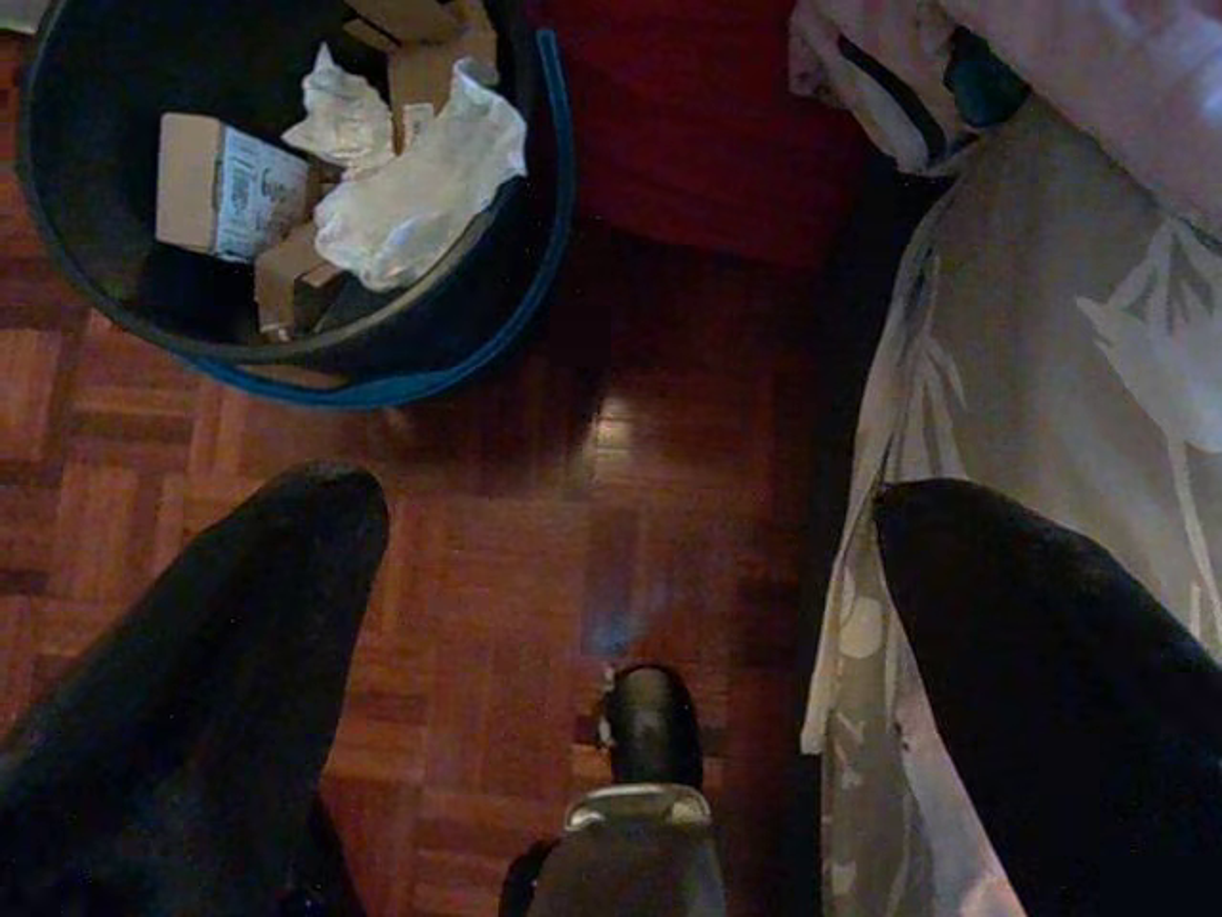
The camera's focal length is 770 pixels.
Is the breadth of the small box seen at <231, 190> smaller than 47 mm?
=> No
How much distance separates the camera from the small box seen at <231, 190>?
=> Approximately 52 cm
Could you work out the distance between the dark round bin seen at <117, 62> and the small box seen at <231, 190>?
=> Approximately 9 cm
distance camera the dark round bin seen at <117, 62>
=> Approximately 47 cm
